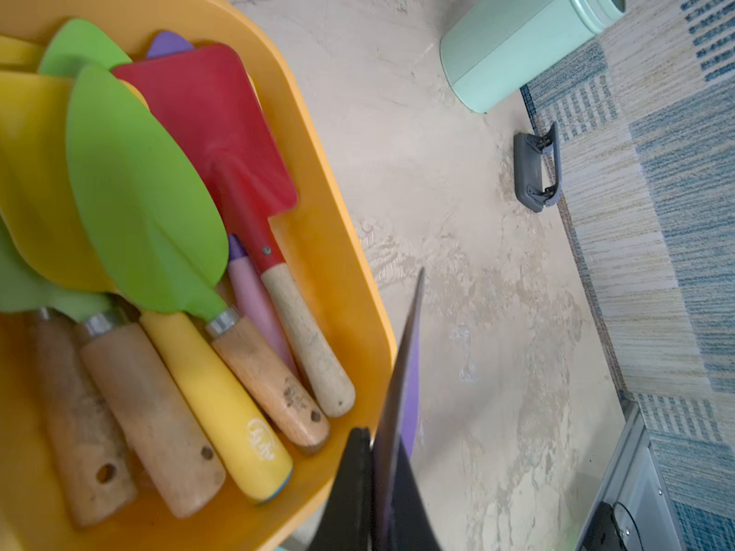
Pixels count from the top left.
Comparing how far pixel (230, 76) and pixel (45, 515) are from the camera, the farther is pixel (230, 76).
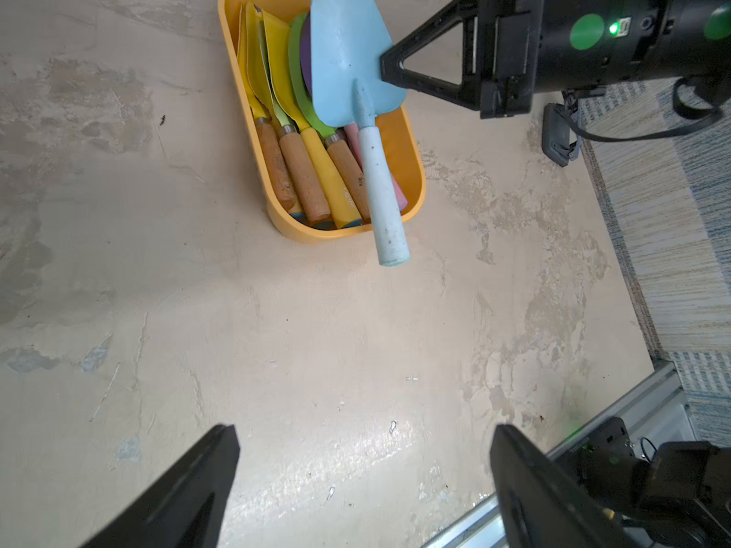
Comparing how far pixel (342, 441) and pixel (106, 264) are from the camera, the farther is pixel (342, 441).
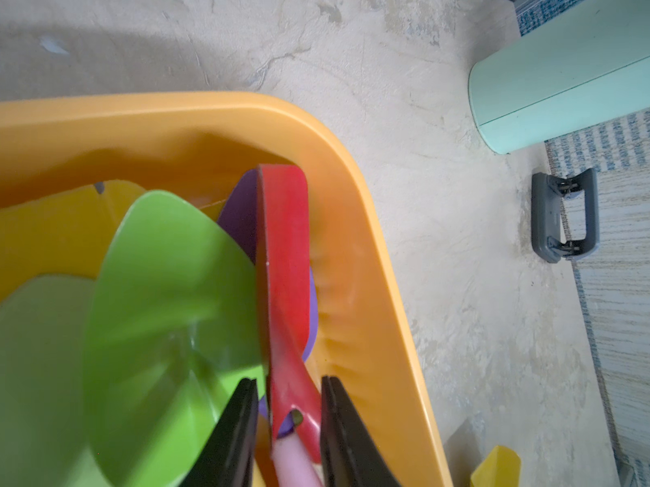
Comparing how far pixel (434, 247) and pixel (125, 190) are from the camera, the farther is pixel (434, 247).
